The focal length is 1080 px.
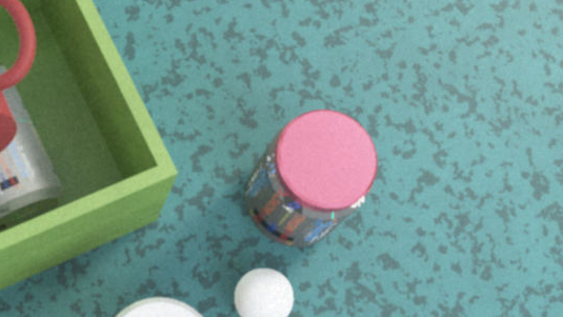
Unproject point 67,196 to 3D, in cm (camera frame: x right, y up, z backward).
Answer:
(-15.9, -2.8, -79.7)

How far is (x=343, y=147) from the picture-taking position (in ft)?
2.444

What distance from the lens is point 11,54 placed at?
821mm

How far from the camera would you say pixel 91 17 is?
2.359 ft

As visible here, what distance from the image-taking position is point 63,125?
0.813 m

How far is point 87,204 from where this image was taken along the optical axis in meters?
0.679

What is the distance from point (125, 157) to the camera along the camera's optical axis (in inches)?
30.48

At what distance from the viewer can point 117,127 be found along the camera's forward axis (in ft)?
2.497

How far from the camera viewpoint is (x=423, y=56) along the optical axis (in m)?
0.906

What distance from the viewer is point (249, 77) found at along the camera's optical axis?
0.864m
